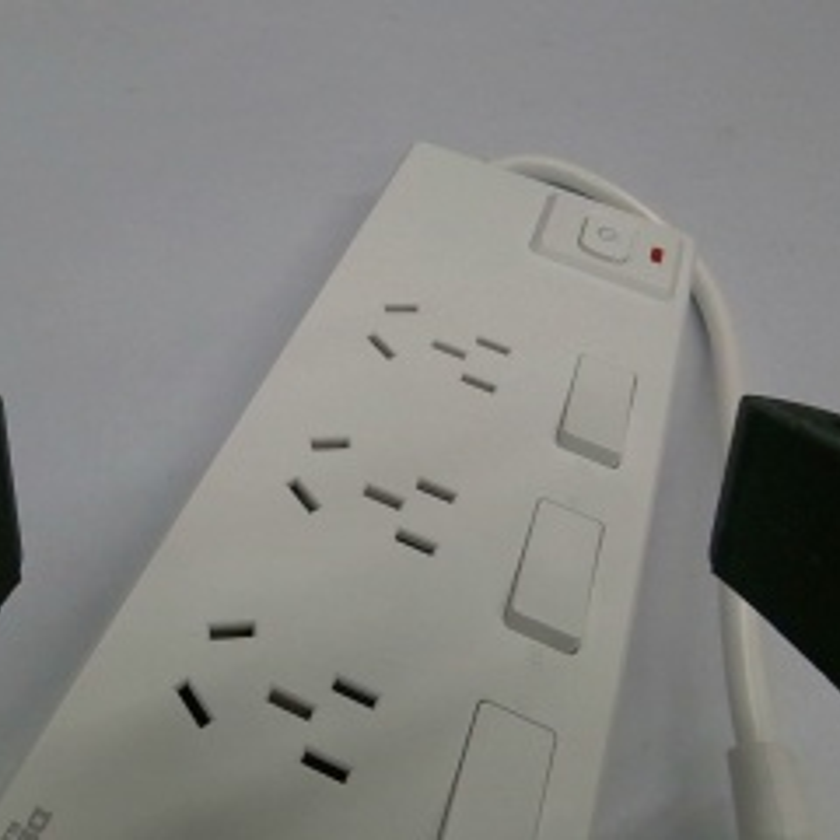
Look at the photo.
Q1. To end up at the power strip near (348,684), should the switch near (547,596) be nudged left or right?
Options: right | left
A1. left

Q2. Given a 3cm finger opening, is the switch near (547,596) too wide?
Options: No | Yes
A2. No

